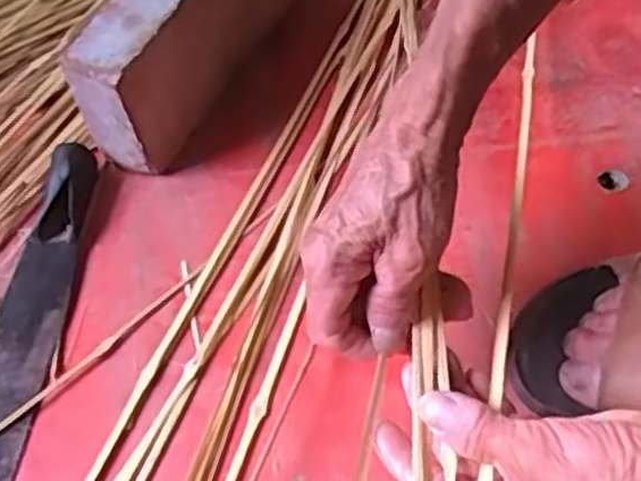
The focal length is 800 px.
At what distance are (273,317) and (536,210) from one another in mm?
193

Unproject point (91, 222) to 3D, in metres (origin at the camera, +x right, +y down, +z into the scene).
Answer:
(-0.163, -0.013, 0.565)

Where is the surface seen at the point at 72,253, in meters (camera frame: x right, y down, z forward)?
(-0.171, 0.009, 0.548)

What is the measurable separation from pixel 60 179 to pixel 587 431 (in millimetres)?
375

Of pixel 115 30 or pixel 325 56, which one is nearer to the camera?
pixel 115 30

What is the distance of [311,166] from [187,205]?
0.307 feet

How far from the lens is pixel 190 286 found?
0.534m

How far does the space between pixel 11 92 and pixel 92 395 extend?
273mm

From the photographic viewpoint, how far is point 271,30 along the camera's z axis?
0.659 m

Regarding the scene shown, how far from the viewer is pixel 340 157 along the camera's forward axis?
576 mm

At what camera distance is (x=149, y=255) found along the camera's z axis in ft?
1.828

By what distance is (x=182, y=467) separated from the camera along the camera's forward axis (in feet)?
1.555

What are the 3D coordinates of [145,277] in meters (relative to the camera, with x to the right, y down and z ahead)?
(-0.119, 0.025, 0.545)

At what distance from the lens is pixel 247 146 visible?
59.4 cm

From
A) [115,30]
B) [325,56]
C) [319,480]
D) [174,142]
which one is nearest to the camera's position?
[319,480]

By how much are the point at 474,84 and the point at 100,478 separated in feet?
1.012

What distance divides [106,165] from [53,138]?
0.052 meters

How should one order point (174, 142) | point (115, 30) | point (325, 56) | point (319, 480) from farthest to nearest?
point (325, 56) > point (174, 142) > point (115, 30) > point (319, 480)

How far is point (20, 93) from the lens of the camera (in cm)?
63.1

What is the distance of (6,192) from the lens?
1.925 ft

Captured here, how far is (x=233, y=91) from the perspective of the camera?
24.71 inches

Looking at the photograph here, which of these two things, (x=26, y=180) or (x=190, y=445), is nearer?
(x=190, y=445)
